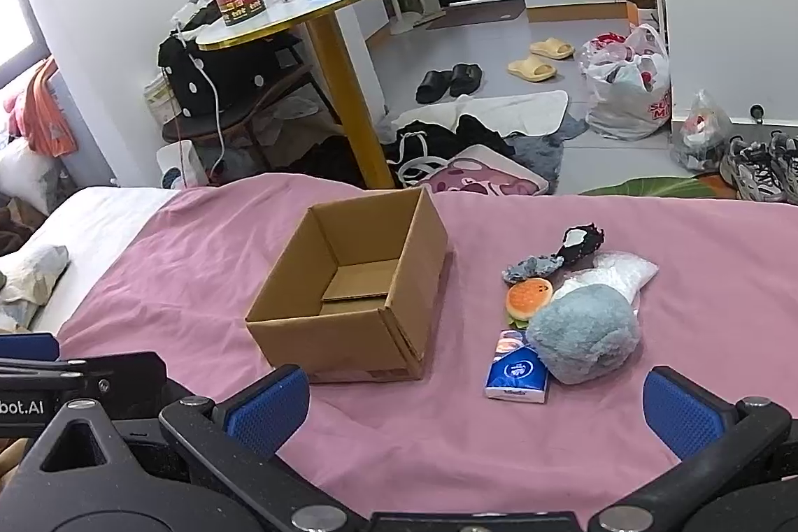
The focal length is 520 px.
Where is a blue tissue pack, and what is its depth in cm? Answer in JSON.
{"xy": [515, 373], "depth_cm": 42.3}
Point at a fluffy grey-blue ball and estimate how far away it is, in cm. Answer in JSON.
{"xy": [585, 333], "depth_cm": 38.3}
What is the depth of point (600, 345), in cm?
38.1
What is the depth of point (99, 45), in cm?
119.7
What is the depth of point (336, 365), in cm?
45.0
